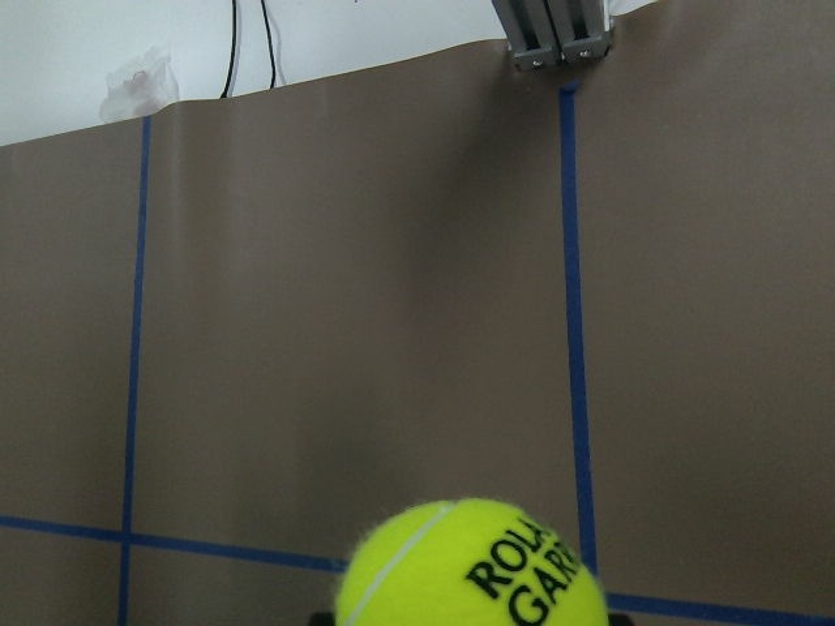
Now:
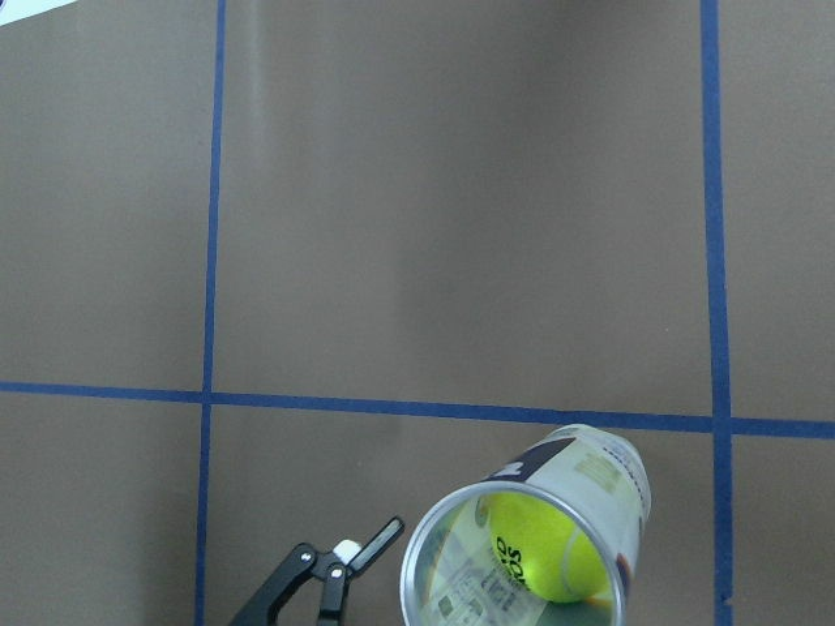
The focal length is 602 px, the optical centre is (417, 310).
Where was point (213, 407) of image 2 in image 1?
[132, 547]
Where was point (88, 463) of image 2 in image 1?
[12, 595]
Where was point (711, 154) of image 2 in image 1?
[579, 340]
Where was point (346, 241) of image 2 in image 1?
[257, 394]
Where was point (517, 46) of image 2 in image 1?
[411, 222]
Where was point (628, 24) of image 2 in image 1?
[506, 212]
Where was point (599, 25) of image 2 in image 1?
[482, 210]
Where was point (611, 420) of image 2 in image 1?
hidden
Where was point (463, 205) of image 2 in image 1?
[363, 368]
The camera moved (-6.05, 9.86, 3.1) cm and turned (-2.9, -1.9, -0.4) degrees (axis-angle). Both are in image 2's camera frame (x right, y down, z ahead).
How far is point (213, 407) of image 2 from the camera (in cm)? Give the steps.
Same point in image 1: (132, 547)
Lens distortion: small
With the camera's turn undone = (132, 547) rotated by (2.9, 1.9, 0.4) degrees = (159, 507)
Parallax in y = 507 - 407 = 100 px
Pixels from centre = 507 - 310 = 197 px
Depth = (focal length * move down - pixels from centre * move ahead) / parallax = (602 * 9.86 - 197 * 3.1) / 100 = (5935.72 - 610.7) / 100 = 5325.02 / 100 = 53.3 cm
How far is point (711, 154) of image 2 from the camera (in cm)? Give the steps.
Same point in image 1: (579, 340)
Lens distortion: small
With the camera's turn undone = (579, 340) rotated by (2.9, 1.9, 0.4) degrees = (600, 311)
Parallax in y = 311 - 154 = 157 px
Pixels from centre = 311 - 310 = 1 px
Depth = (focal length * move down - pixels from centre * move ahead) / parallax = (602 * 9.86 - 1 * 3.1) / 157 = (5935.72 - 3.1) / 157 = 5932.62 / 157 = 37.8 cm
